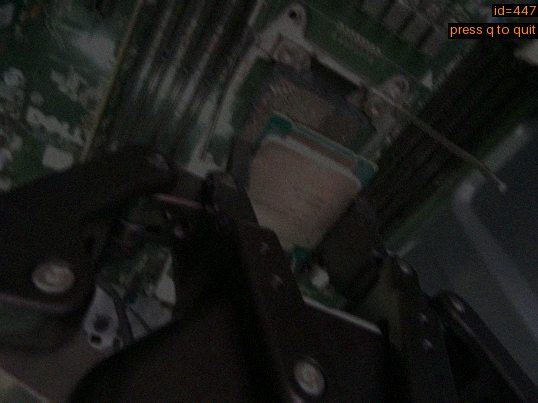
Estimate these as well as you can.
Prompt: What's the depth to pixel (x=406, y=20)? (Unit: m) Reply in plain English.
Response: From where the picture was taken, pixel (x=406, y=20) is about 0.156 meters away.

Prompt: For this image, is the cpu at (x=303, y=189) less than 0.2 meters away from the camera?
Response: yes

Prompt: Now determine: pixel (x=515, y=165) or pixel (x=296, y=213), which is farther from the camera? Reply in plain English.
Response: When pixel (x=515, y=165) and pixel (x=296, y=213) are compared by camera distance, the farther is pixel (x=515, y=165).

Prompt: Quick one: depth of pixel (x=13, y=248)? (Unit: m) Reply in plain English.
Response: The depth at pixel (x=13, y=248) is 0.061 meters.

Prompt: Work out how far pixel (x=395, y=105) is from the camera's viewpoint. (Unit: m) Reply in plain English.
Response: Relative to the camera, pixel (x=395, y=105) sits at a depth of 0.173 meters.

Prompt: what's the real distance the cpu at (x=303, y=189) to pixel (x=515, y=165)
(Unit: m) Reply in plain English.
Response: The distance of the cpu at (x=303, y=189) from pixel (x=515, y=165) is about 0.114 meters.

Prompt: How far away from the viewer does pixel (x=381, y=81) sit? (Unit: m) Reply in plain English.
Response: Pixel (x=381, y=81) sits 0.173 meters from the camera.

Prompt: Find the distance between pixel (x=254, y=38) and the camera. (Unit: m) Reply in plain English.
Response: The range from the camera to pixel (x=254, y=38) is 0.159 meters.

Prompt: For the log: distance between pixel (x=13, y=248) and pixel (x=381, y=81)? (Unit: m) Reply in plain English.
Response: Taking depth into account, pixel (x=13, y=248) and pixel (x=381, y=81) are 0.156 meters apart.

